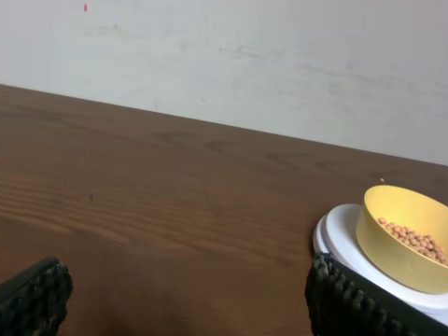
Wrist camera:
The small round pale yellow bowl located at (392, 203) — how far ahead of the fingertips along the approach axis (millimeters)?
Estimated 220 mm.

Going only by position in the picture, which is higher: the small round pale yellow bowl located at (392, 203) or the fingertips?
The small round pale yellow bowl located at (392, 203) is higher in the picture.

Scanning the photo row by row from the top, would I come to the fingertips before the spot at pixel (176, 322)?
Yes.

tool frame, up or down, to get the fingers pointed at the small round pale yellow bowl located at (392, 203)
You'd move down.

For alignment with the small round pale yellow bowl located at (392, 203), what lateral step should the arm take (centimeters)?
Roughly 23.0 cm right.

